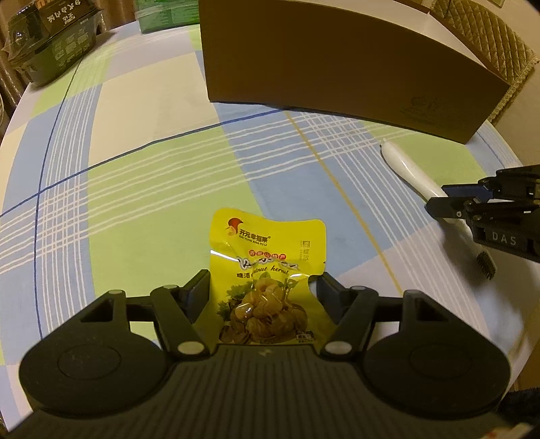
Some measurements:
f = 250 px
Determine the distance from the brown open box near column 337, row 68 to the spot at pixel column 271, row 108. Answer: 8.3 centimeters or so.
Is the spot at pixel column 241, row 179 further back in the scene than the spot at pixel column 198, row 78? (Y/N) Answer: N
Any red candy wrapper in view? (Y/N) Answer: N
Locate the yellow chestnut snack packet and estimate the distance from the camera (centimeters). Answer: column 266, row 243, 16.1 centimeters
